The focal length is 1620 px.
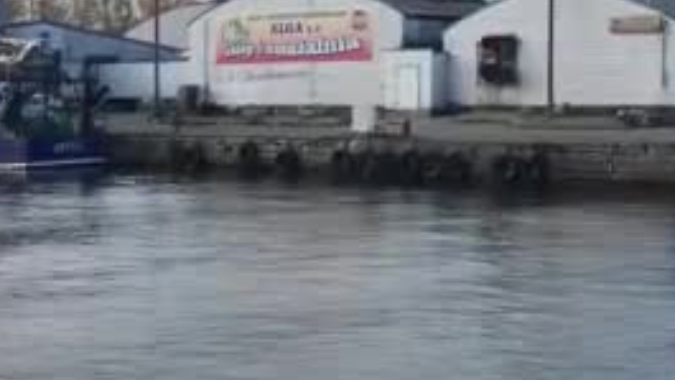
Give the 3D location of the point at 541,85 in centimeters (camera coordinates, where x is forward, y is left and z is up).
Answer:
(6135, -767, 394)

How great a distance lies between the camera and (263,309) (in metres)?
21.5

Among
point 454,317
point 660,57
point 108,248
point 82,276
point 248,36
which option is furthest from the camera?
point 248,36

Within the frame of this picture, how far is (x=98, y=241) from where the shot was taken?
31994 millimetres

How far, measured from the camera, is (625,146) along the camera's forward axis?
1887 inches

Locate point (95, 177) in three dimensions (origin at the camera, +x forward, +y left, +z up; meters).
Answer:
(55.85, 8.40, 0.44)

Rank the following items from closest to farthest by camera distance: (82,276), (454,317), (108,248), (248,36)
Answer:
(454,317) < (82,276) < (108,248) < (248,36)

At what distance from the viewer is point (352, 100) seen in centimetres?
6748

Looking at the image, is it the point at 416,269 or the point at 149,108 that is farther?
the point at 149,108

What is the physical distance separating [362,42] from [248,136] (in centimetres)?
1031

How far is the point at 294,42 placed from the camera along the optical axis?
68.9m

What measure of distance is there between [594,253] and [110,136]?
3724cm

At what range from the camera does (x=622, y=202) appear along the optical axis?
41.2 meters

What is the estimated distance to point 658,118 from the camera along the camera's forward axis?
57.2m

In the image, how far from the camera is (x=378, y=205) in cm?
4137

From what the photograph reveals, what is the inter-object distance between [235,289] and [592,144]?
2697 centimetres

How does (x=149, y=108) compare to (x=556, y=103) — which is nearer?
(x=556, y=103)

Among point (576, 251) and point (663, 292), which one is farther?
point (576, 251)

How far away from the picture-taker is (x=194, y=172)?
56.8m

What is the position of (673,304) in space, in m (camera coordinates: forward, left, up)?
(22.08, -4.52, -1.54)

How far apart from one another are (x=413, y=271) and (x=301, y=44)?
143 ft

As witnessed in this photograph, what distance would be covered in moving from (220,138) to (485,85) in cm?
1093

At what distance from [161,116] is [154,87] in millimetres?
4762
